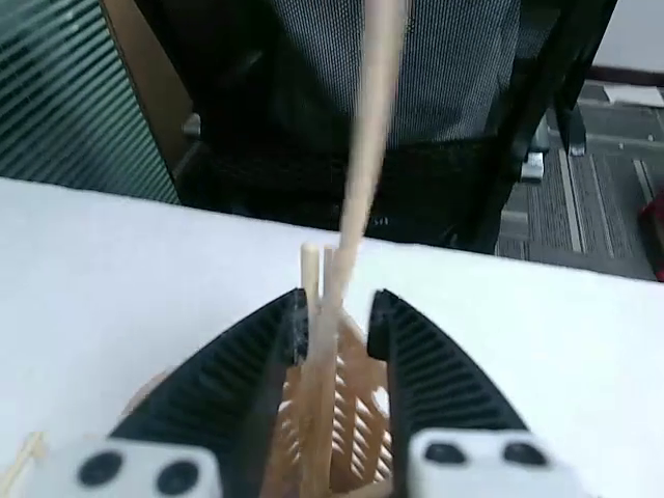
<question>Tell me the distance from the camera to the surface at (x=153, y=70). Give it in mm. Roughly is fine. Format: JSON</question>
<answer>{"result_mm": 974}</answer>
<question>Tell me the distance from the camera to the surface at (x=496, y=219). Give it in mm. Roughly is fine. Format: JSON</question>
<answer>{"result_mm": 687}</answer>
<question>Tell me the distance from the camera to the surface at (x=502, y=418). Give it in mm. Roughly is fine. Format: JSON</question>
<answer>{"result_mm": 87}</answer>
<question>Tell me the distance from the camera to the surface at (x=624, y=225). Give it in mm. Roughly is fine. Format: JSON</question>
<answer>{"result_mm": 1420}</answer>
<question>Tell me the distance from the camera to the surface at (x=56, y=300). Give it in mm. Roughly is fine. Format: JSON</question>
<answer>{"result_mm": 362}</answer>
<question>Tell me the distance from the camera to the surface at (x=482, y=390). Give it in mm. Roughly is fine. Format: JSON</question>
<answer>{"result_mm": 95}</answer>
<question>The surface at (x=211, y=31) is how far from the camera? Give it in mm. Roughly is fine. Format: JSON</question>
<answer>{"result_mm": 535}</answer>
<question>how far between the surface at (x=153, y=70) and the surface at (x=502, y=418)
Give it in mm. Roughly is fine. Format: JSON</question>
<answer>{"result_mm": 1061}</answer>
